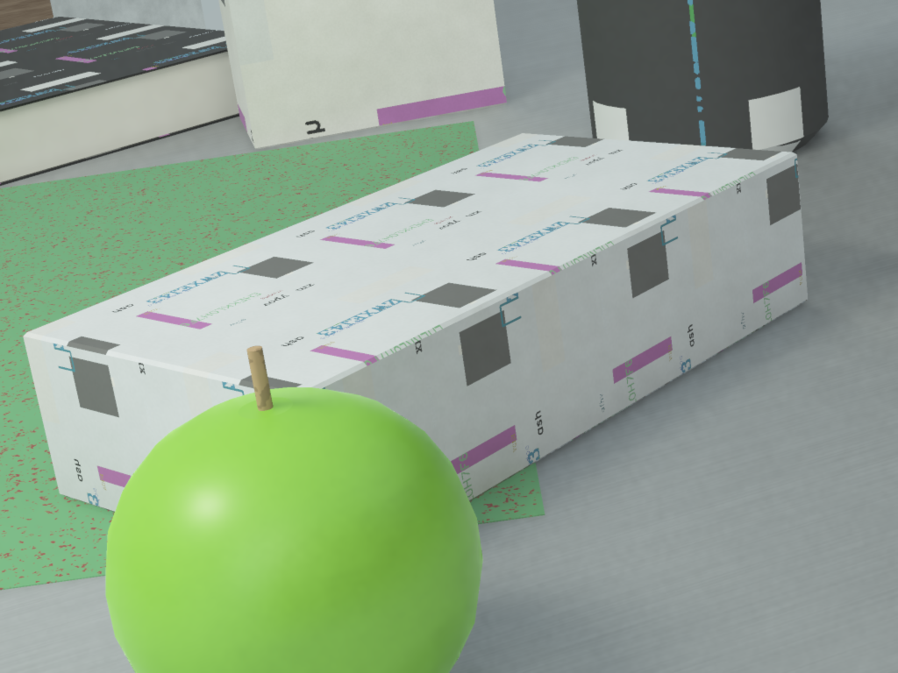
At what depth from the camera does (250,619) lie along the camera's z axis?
26.5 cm

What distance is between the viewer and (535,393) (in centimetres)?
38.6

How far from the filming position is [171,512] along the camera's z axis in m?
0.27

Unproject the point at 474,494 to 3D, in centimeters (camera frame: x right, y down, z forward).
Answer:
(0.5, 3.3, 37.6)

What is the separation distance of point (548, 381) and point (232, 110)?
43.2 centimetres

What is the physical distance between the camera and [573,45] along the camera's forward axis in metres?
0.84

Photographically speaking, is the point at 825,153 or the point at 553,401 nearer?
the point at 553,401

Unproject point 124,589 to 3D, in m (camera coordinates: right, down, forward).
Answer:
(-0.050, 0.039, 0.277)

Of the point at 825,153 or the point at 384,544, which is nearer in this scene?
the point at 384,544

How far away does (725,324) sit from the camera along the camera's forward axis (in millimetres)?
437

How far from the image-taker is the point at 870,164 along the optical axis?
578mm

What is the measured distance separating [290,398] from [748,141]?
0.33 m

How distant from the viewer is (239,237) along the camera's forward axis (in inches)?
23.58

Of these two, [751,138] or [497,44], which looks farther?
[497,44]

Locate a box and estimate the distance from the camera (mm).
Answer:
(447, 305), 373 mm

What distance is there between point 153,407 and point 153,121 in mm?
415

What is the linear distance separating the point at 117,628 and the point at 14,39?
2.183ft

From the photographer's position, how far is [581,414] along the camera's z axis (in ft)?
1.31
